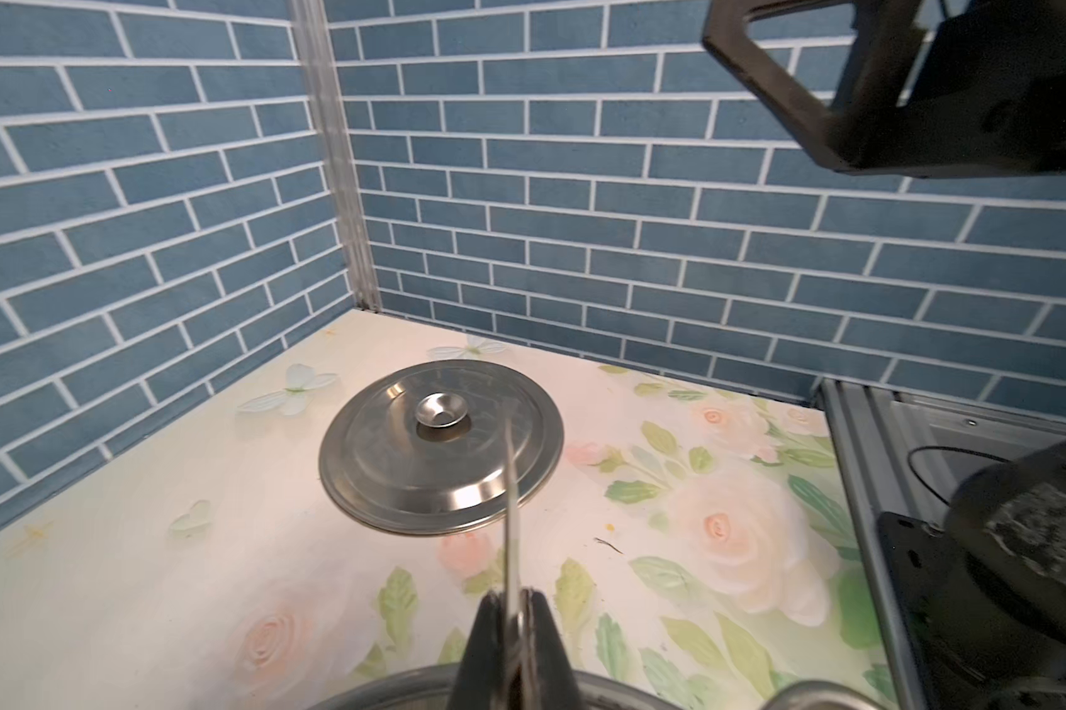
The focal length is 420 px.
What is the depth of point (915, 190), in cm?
41.0
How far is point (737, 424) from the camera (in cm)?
47.0
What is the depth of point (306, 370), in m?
0.566
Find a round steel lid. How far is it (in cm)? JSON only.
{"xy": [411, 462], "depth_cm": 41.2}
